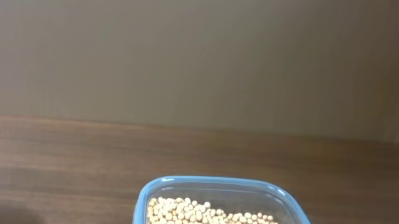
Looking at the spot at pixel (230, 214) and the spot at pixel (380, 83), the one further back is the spot at pixel (380, 83).
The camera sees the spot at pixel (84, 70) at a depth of 57.7 centimetres.
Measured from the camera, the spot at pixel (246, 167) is 52.6 centimetres away.
